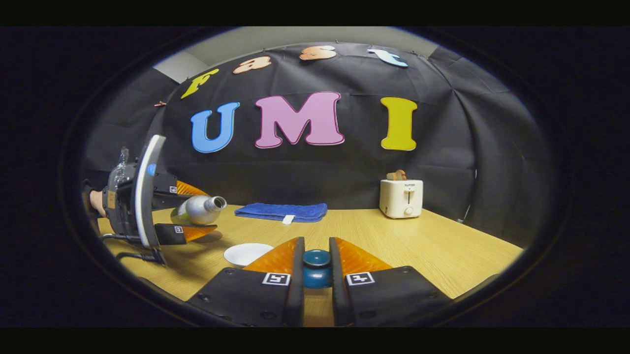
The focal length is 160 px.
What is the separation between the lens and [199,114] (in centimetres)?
61.9

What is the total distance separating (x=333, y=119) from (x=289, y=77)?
1.060 ft

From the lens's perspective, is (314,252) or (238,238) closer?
(314,252)

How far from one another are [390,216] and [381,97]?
1.764 ft

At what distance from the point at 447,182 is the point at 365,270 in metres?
0.69

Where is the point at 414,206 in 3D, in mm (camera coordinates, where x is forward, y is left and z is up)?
(434, -321, -95)

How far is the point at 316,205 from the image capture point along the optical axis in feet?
2.22

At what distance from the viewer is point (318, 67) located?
553mm

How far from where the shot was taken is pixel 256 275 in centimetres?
6.6

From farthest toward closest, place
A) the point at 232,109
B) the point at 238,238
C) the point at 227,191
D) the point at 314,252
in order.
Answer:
the point at 227,191, the point at 232,109, the point at 238,238, the point at 314,252

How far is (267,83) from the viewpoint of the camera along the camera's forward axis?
0.58m

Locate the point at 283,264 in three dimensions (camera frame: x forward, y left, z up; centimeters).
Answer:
(8.9, 2.2, -6.3)

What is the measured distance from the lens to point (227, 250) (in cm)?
19.6

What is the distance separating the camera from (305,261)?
10.1 cm

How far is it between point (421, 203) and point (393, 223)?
125mm

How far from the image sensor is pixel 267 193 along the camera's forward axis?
2.263 feet
